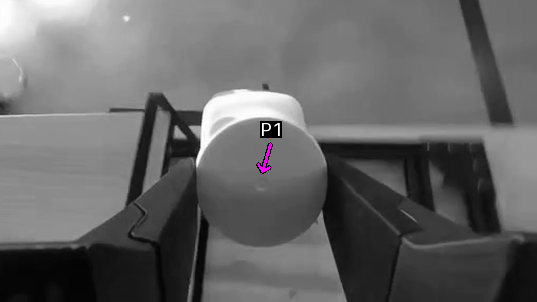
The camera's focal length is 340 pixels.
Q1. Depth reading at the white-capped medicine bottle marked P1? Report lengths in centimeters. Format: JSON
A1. {"value_cm": 9.6}

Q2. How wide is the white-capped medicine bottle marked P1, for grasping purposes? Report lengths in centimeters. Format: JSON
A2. {"value_cm": 3.7}

